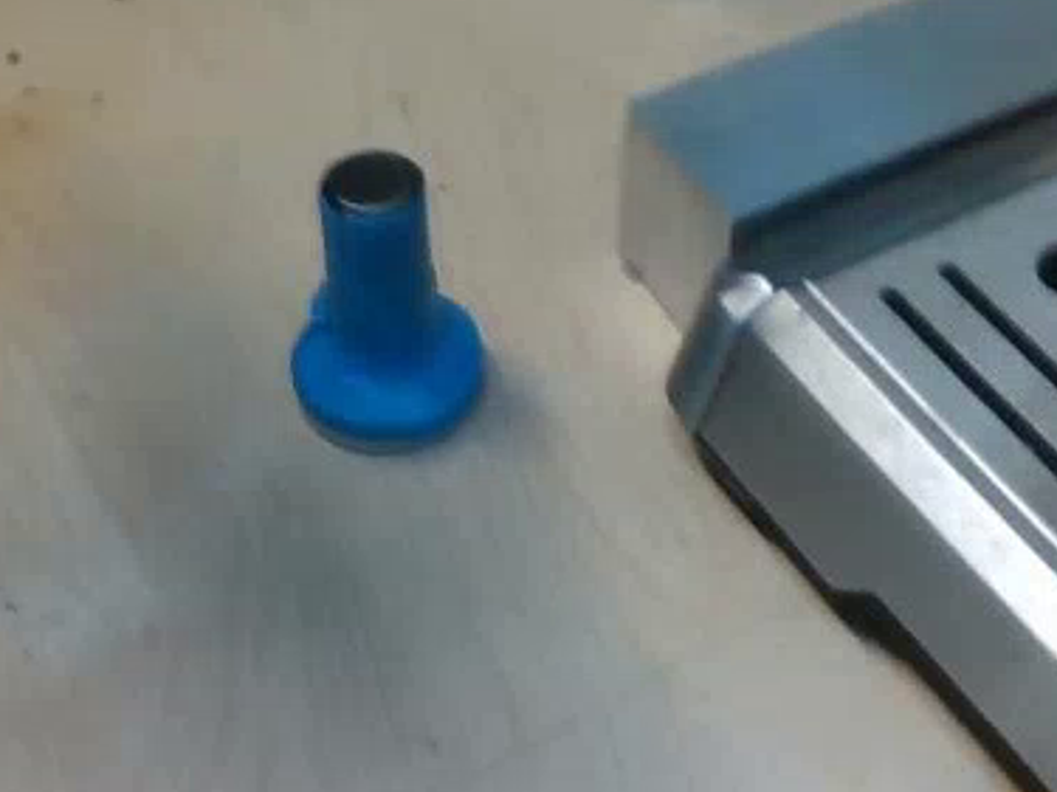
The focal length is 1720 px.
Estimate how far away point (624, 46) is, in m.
0.534
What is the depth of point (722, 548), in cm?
42.2
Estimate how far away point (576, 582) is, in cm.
41.8
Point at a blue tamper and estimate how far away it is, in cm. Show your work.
Location: (384, 353)
Opposite edges: (388, 153), (388, 449)
Apparent span = 449 - 153 = 296 px
Actual span ≈ 7.4 cm
Distance from the camera = focal length * actual span / apparent span = 1720 * 7.4 / 296 = 43.0 cm
